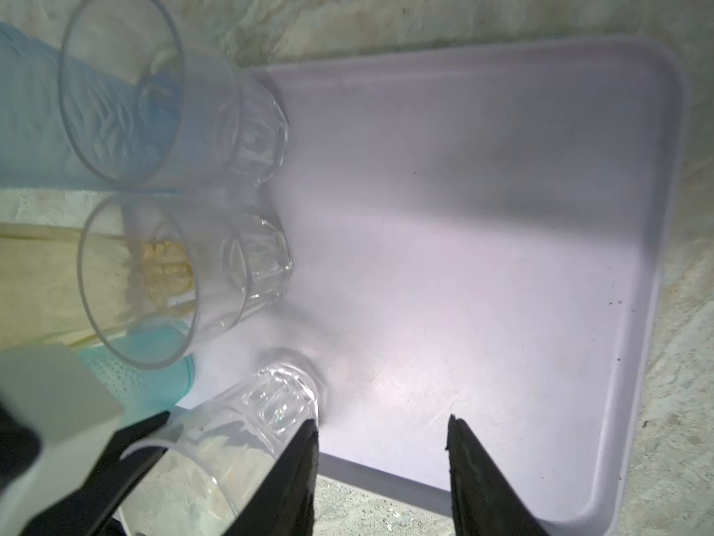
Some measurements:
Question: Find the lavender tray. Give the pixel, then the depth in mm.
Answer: (497, 232), 181 millimetres

